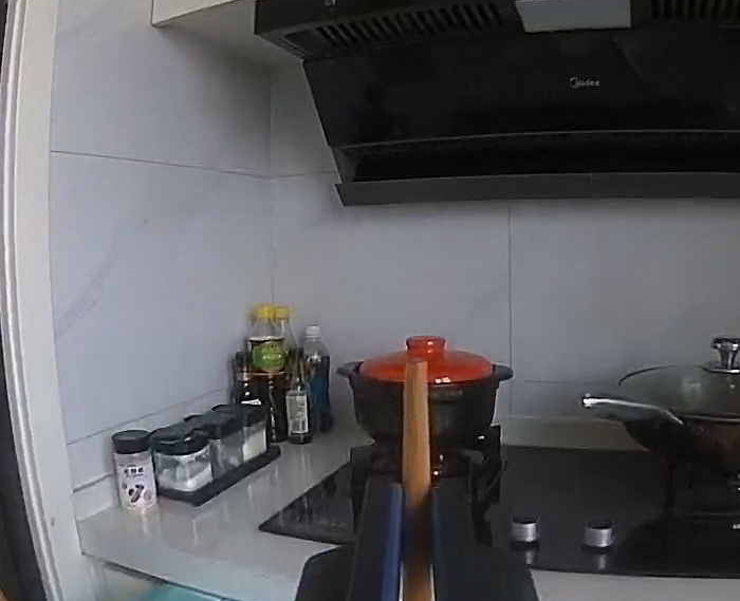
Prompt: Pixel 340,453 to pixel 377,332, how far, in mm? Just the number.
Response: 257

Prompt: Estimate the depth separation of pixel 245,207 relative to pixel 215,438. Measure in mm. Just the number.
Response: 271

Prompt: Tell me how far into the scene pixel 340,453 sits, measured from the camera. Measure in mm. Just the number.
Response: 1098

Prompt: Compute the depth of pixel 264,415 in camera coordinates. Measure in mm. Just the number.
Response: 1103

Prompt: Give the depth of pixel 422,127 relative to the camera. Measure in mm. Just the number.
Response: 1025

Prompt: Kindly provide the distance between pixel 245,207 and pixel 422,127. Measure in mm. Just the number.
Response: 391

